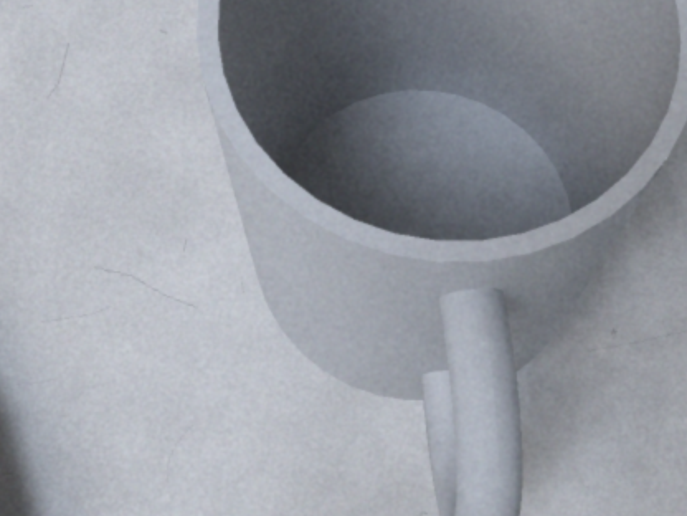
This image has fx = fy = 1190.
### What is the depth value of the mug @ [443, 111]?
A: 269 millimetres
B: 128 millimetres
A

### What is the depth value of pixel [354, 417]?
A: 747 millimetres
B: 252 millimetres
C: 434 millimetres
D: 147 millimetres
B

### What is the depth value of pixel [248, 511]?
A: 440 millimetres
B: 247 millimetres
C: 139 millimetres
B

### What is the depth value of pixel [212, 465]?
A: 1064 millimetres
B: 250 millimetres
C: 516 millimetres
D: 121 millimetres
B

### What is the depth value of pixel [350, 205]?
A: 156 millimetres
B: 263 millimetres
B

### What is the depth value of pixel [377, 515]?
A: 132 millimetres
B: 246 millimetres
C: 460 millimetres
B

### Need depth of pixel [258, 501] from the camera.
A: 248 millimetres
B: 140 millimetres
C: 79 millimetres
D: 44 millimetres
A

### distance the mug @ [443, 111] and pixel [212, 465]
A: 186 millimetres
B: 92 millimetres
B

